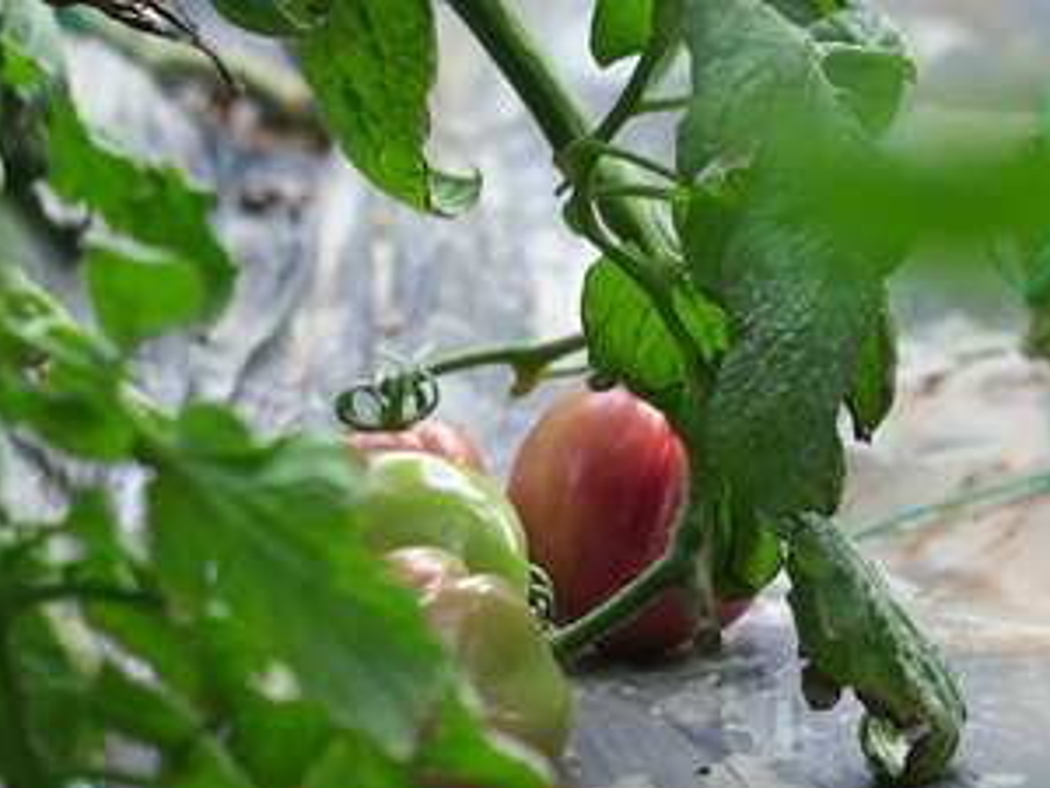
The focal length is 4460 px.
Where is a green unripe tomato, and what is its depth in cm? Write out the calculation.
Location: (502, 660)
Opposite edges: (453, 583), (561, 751)
Size in pixels = sqrt((561 - 453)**2 + (751 - 583)**2) = 200 px
Physical size ~ 5.2 cm
Distance from the camera = focal length * physical size / size in pixels = 4460 * 5.2 / 200 = 116.0 cm
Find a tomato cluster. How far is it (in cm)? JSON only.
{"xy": [544, 523], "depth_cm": 131.4}
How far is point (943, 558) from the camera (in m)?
1.43
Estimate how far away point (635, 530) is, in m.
1.30
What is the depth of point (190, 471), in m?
0.81
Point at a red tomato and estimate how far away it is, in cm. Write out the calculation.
Location: (607, 509)
Opposite edges: (572, 394), (649, 653)
Size in pixels = sqrt((649 - 572)**2 + (653 - 394)**2) = 270 px
Physical size ~ 7.9 cm
Distance from the camera = focal length * physical size / size in pixels = 4460 * 7.9 / 270 = 130.5 cm
